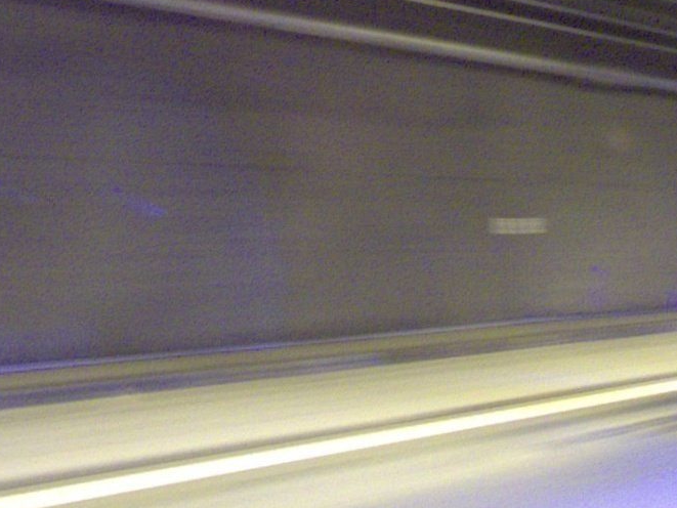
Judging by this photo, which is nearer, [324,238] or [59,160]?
[59,160]

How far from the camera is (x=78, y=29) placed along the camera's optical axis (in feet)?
31.8

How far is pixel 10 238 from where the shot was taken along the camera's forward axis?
927 cm

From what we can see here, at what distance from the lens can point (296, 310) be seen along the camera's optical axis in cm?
1138

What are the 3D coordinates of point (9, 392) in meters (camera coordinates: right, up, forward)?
(-2.65, -1.07, 8.27)

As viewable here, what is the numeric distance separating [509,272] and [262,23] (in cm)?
496

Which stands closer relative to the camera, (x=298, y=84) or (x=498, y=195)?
(x=298, y=84)

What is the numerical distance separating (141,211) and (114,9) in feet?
6.32

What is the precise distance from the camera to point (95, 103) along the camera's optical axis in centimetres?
984

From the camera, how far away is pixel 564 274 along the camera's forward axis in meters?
14.4

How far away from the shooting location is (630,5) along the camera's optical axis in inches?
609

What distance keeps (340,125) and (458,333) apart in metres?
2.80

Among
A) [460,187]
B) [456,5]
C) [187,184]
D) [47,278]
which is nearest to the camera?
[47,278]

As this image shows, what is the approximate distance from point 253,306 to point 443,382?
256 cm

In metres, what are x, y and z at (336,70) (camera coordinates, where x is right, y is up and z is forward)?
(-0.02, 2.06, 11.74)

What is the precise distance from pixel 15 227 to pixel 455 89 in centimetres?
608

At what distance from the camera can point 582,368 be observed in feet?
33.9

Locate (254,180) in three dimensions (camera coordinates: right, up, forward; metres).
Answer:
(-0.91, 0.77, 11.01)

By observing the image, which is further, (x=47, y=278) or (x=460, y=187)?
(x=460, y=187)

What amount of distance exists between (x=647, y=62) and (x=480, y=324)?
537 centimetres

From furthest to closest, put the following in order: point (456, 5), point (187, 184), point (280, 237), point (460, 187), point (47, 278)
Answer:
point (460, 187), point (456, 5), point (280, 237), point (187, 184), point (47, 278)

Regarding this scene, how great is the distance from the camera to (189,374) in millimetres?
9316

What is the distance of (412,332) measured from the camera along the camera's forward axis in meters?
12.3
